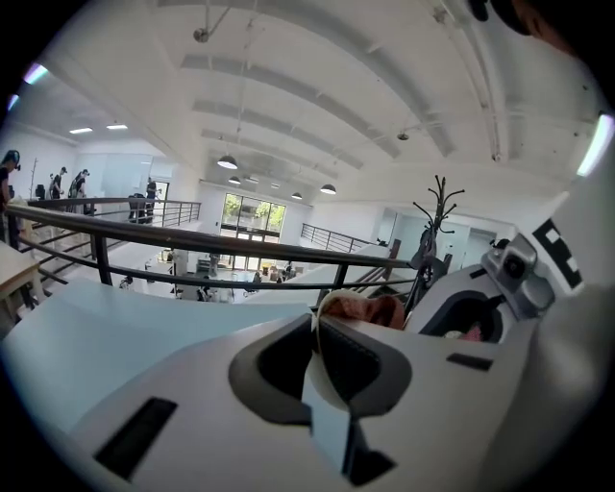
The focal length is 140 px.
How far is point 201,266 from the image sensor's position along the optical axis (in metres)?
6.077

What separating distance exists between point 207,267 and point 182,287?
78.07 inches

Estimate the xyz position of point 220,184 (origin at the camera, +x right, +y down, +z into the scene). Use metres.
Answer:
(-4.237, -2.837, 5.973)

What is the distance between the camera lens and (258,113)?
9.976 ft

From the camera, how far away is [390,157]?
11.931ft

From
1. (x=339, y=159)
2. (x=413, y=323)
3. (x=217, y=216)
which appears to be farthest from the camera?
(x=217, y=216)

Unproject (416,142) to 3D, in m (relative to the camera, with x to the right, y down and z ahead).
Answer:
(2.591, -2.479, 2.607)

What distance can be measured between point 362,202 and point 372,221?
30.30 inches

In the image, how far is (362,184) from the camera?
4848 mm

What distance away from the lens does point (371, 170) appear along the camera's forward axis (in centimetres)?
457.7

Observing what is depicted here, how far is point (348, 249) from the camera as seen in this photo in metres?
5.389

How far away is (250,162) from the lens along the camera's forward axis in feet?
18.896

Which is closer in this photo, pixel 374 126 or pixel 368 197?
pixel 374 126

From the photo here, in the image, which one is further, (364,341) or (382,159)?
(382,159)

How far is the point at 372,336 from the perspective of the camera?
6.5 cm

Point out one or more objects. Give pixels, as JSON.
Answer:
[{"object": "bowl", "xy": [331, 300]}, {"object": "red-brown cloth", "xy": [374, 310]}]

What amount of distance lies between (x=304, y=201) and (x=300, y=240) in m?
2.153

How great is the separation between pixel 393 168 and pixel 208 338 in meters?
5.281
